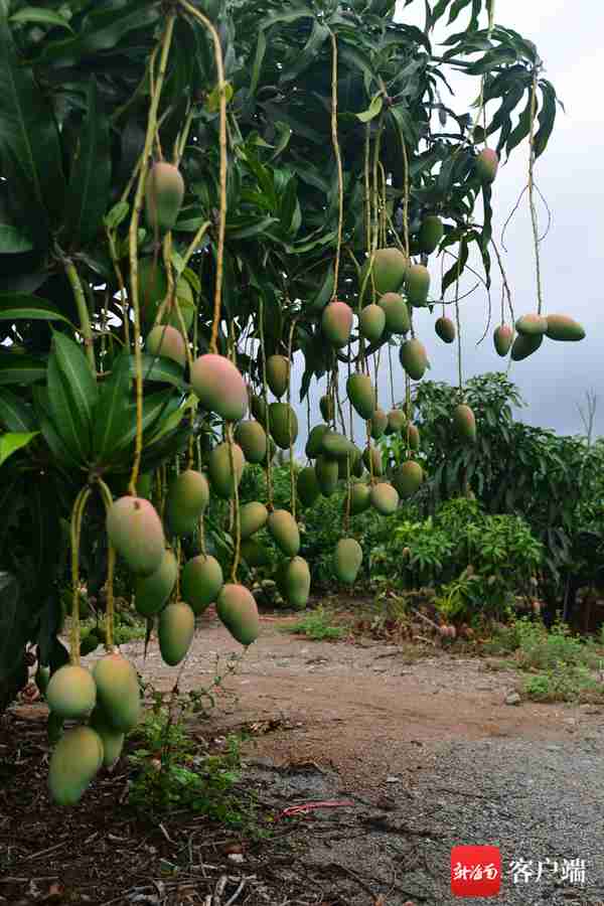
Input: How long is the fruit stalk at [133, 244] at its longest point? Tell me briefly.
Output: It's about 59 centimeters long.
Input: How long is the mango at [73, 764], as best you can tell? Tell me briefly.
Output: I'd guess 11 centimeters.
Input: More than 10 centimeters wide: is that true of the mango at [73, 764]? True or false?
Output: False
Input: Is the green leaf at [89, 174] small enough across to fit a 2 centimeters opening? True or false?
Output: False
